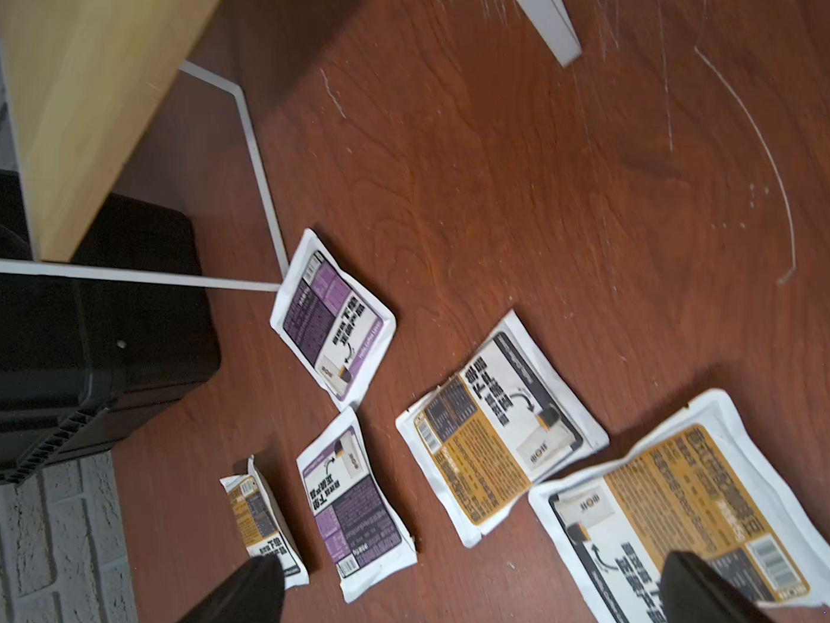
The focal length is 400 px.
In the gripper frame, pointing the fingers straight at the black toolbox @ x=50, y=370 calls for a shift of 343 mm left and 69 mm down.
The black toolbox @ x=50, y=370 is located 410 mm from the end effector's fingertips.
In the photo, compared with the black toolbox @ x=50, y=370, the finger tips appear lower.
